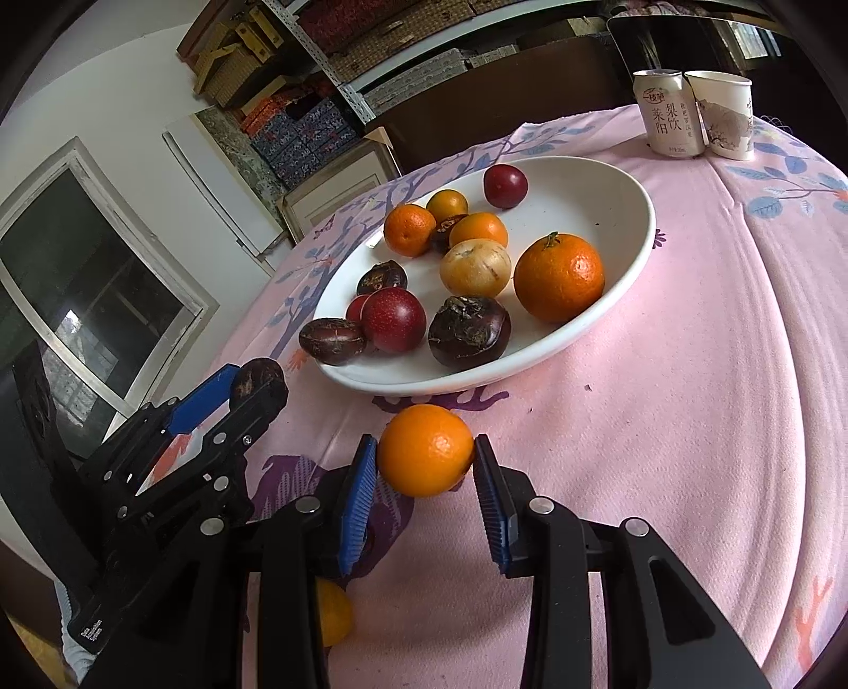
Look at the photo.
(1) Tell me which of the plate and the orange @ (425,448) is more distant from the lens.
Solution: the plate
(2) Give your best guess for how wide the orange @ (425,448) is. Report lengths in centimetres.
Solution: approximately 3.3 cm
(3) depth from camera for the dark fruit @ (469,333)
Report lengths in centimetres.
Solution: approximately 15.1 cm
